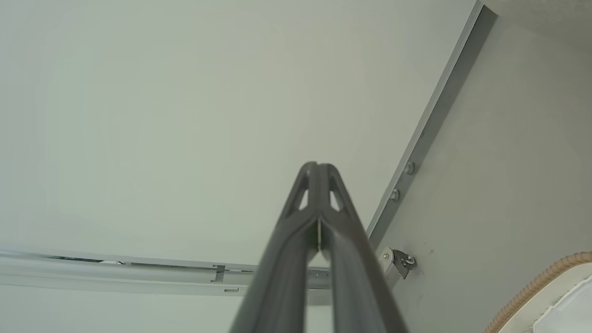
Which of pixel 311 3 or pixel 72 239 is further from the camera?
pixel 72 239

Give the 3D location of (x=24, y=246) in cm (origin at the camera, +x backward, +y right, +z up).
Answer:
(-78.5, -69.9, -20.7)

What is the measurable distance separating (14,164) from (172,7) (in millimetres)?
499

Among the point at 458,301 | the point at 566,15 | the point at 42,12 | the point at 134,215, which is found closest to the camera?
the point at 566,15

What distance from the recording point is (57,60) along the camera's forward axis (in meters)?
0.551

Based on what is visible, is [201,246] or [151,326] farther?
[201,246]

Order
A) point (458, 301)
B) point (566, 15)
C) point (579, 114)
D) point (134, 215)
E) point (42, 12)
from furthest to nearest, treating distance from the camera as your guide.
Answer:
point (134, 215), point (458, 301), point (42, 12), point (579, 114), point (566, 15)

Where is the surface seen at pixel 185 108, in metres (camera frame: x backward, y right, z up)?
(-0.638, -0.233, 0.124)

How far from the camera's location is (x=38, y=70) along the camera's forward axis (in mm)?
555

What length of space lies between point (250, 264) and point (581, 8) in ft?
3.002

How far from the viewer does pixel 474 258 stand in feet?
1.988

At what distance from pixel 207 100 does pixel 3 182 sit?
504mm

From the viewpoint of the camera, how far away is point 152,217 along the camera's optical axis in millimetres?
786

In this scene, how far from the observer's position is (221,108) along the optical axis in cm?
65.0

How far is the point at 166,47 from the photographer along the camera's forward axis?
22.26 inches

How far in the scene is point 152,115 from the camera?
2.092 feet

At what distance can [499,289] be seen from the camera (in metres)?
0.543

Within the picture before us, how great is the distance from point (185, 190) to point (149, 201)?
0.310ft

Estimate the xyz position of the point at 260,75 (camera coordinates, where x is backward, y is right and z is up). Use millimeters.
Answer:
(-621, -74, 190)

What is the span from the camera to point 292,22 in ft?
1.866

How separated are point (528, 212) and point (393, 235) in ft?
1.430

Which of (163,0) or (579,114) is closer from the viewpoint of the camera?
(579,114)

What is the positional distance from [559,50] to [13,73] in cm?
98.9
